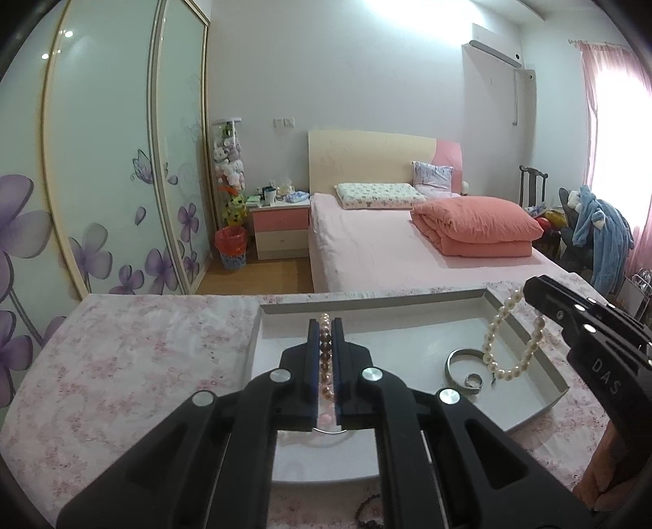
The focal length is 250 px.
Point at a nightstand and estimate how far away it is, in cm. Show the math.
Position in the image: (279, 224)
Edge pixels: (278, 201), (283, 258)
Span in pixels = √((283 − 278)² + (258 − 201)²) = 57 px
True span ≈ 45.9 cm
Depth = focal length × true span / span in pixels = 250 × 45.9 / 57 = 201.3 cm
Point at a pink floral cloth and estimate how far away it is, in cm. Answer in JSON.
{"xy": [125, 359], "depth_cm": 23.0}
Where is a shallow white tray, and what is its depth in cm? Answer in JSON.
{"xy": [410, 335], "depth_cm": 28.8}
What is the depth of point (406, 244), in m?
1.250
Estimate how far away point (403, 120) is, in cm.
189.3
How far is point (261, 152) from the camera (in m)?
1.920
